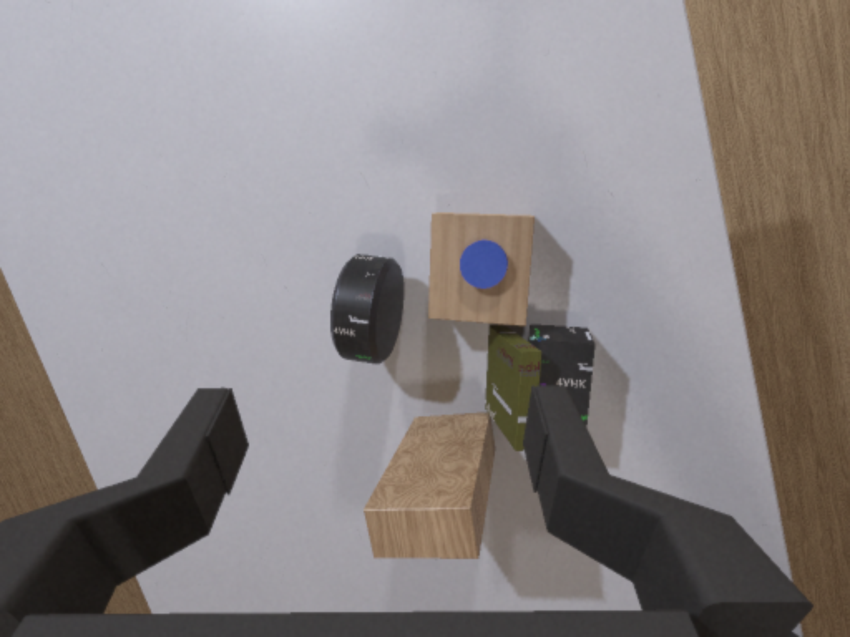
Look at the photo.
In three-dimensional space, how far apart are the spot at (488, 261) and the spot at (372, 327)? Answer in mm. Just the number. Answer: 95
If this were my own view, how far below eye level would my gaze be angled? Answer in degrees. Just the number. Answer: 72
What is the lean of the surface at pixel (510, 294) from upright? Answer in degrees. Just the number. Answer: 90
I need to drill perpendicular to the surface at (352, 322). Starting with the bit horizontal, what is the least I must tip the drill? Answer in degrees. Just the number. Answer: 89
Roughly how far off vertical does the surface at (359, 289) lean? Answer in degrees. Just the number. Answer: 58
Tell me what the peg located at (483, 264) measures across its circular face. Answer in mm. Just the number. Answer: 34
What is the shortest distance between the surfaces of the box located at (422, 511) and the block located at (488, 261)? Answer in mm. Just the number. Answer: 91
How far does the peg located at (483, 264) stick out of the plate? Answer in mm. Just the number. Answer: 9
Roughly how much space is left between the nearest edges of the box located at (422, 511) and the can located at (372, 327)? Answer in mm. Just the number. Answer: 68
